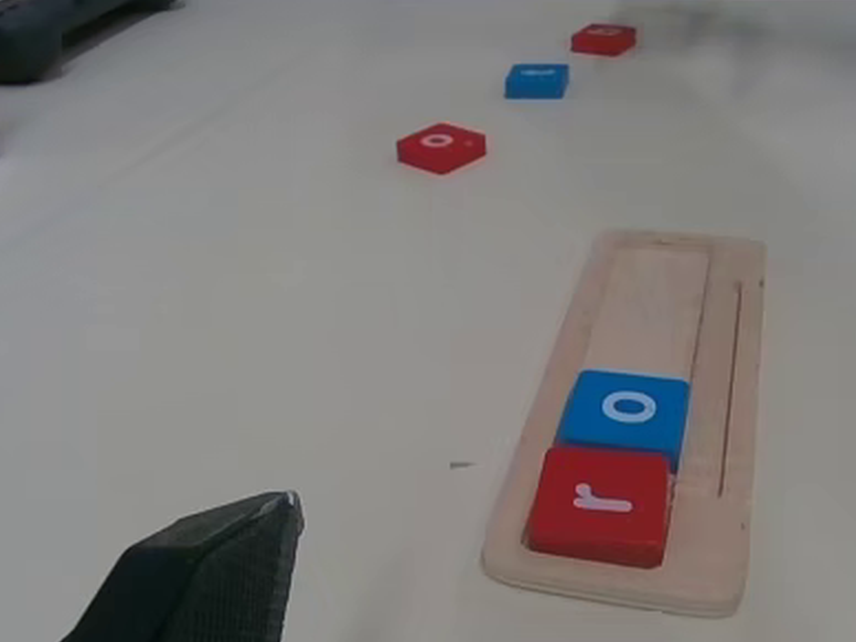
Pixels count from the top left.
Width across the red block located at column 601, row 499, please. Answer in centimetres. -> 3.0 centimetres
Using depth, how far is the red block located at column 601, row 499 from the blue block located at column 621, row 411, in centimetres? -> 3.3 centimetres
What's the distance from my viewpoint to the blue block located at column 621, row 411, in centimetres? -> 21.8 centimetres
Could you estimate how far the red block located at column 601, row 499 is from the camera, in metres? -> 0.194 metres
